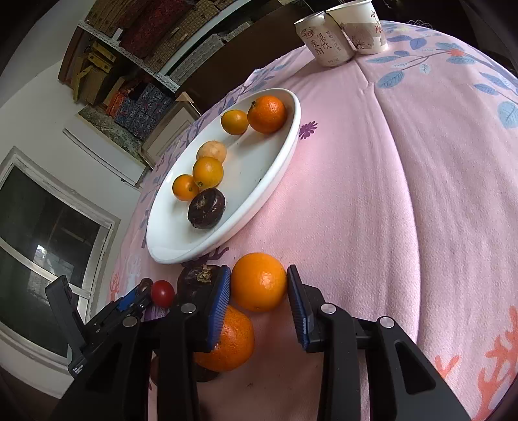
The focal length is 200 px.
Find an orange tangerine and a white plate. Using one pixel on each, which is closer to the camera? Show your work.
Orange tangerine: at (259, 281), depth ≈ 10.5 cm
White plate: at (278, 168), depth ≈ 13.2 cm
Comparison: 10.5 < 13.2
Closer to the camera: orange tangerine
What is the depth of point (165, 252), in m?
0.20
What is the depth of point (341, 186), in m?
0.13
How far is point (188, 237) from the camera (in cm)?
21.8
